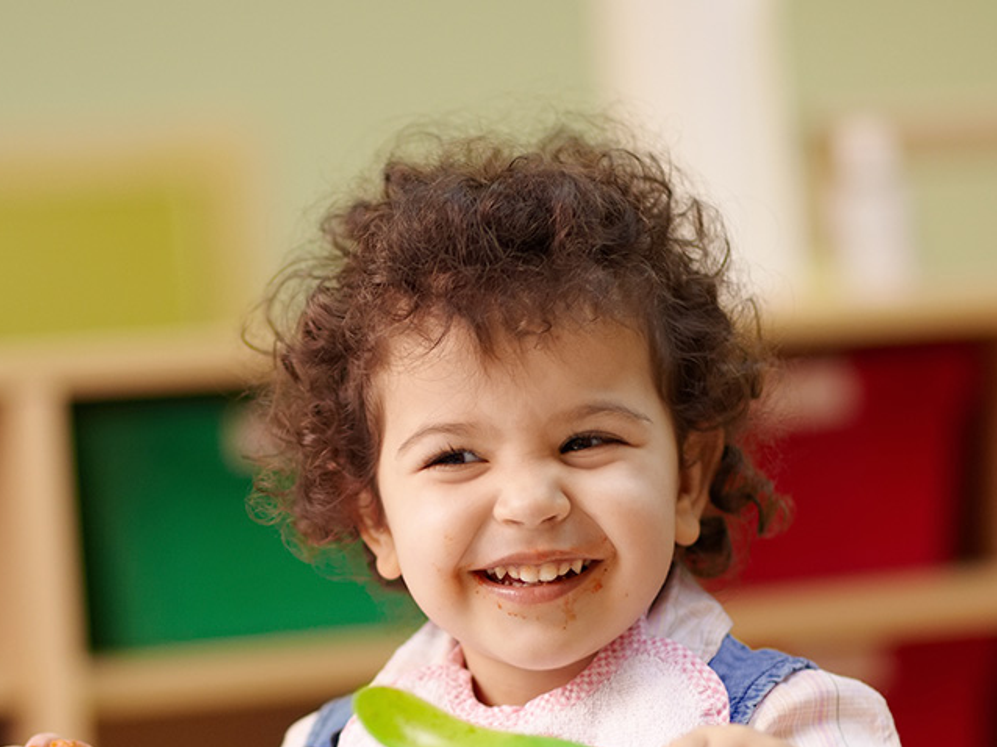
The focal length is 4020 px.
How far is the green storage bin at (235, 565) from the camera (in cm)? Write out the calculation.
Endpoints: (88, 613), (416, 615)
Physical size: about 17.0 cm
Size in the image = sqrt((416 - 88)^2 + (615 - 613)^2) = 328 px
Distance = focal length * physical size / size in the image = 4020 * 17.0 / 328 = 208.4 cm
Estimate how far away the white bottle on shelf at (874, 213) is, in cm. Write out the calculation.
Endpoints: (859, 112), (878, 291)
Physical size: about 10.5 cm
Size in the image = sqrt((878 - 859)^2 + (291 - 112)^2) = 180 px
Distance = focal length * physical size / size in the image = 4020 * 10.5 / 180 = 234.5 cm
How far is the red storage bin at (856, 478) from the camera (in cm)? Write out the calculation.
Endpoints: (731, 581), (981, 352)
Physical size: about 18.9 cm
Size in the image = sqrt((981 - 731)^2 + (581 - 352)^2) = 339 px
Distance = focal length * physical size / size in the image = 4020 * 18.9 / 339 = 224.1 cm
